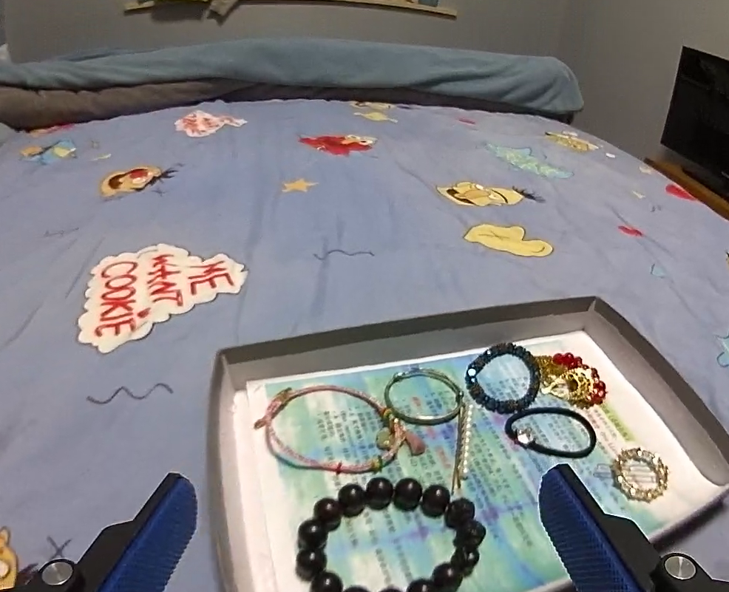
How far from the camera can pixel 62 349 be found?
0.30 meters

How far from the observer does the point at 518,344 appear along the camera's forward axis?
13.21 inches

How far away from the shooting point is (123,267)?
0.40 m

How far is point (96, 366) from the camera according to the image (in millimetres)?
288

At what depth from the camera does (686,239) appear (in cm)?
57.7

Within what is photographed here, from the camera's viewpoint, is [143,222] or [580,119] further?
[580,119]

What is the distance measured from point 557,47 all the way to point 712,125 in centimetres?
130.1

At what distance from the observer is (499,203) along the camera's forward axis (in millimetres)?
586

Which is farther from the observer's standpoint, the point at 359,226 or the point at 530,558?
the point at 359,226

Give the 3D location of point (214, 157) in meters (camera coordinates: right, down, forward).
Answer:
(-0.234, -0.224, 0.672)

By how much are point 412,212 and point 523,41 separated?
230.1cm

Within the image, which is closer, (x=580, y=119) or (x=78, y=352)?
(x=78, y=352)

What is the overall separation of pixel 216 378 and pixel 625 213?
0.64 metres

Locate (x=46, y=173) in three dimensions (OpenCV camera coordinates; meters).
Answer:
(-0.521, -0.221, 0.603)

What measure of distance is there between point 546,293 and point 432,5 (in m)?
2.23

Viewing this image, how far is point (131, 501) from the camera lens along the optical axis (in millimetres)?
208

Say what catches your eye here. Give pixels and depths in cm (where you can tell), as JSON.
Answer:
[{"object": "gold round brooch", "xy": [638, 474], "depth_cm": 23.3}, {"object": "grey tray", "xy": [230, 492], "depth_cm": 21.1}, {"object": "black hair tie", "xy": [557, 447]}, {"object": "black bead bracelet", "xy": [355, 496]}, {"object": "folded blanket", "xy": [259, 71], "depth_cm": 101.5}]

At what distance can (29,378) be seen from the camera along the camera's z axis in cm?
26.9
